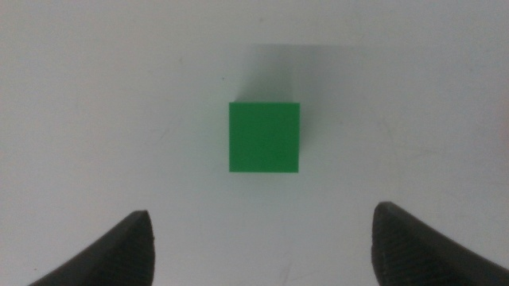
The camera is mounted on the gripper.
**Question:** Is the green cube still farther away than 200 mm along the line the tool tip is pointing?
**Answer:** no

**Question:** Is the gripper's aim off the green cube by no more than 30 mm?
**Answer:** yes

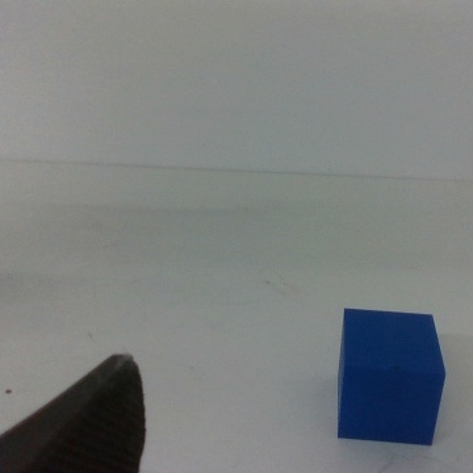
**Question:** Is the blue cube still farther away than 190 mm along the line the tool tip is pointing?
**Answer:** no

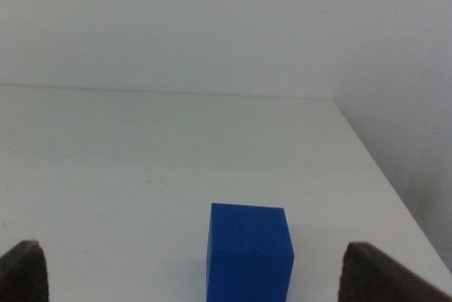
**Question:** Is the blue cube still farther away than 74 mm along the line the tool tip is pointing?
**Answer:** yes

